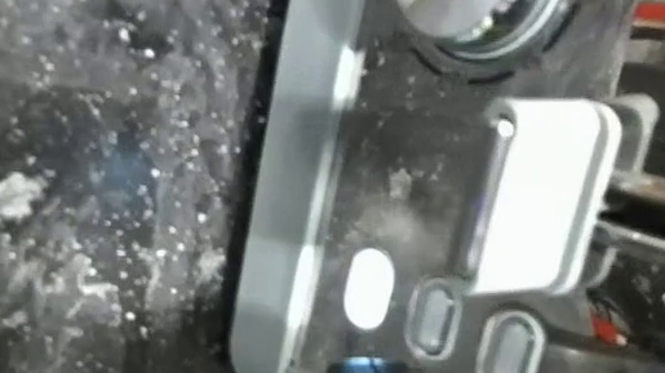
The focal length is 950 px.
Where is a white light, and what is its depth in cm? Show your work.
Location: (369, 284)
Endpoints: (358, 328), (378, 251)
Size in the image = sqrt((378 - 358)**2 + (328 - 251)**2) = 80 px
True size ~ 1.7 cm
Distance = focal length * true size / size in the image = 950 * 1.7 / 80 = 20.2 cm
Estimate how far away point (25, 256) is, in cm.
19.3
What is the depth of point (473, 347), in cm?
17.6
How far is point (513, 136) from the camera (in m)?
0.139
